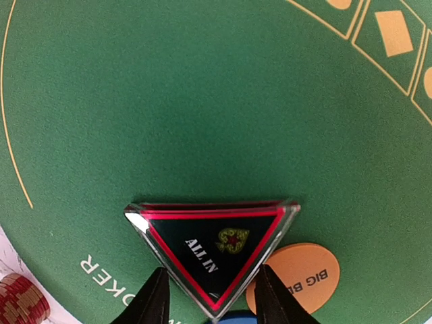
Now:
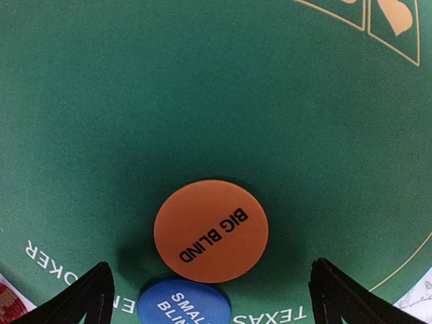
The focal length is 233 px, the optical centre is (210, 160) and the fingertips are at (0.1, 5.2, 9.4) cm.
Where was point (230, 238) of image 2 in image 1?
[309, 290]
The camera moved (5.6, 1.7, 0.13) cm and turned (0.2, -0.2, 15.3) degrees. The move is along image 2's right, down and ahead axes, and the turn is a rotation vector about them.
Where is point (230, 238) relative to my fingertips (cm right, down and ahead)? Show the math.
In image 1: (309, 290)
Lens distortion: too large to triangulate
Estimated depth ≈ 9.5 cm
Right of the camera = (x - centre x) × depth / focal length = (230 - 210) × 9.5 / 233 = 0.8 cm
Down from the camera = (y - centre y) × depth / focal length = (238 - 160) × 9.5 / 233 = 3.2 cm
From the fingertips = (right, down, depth) - fingertips = (0.8, 3.2, 9.5) - (0.1, 5.2, 9.4) = (0.7, -2.0, 0.1) cm
Between the fingers? maybe
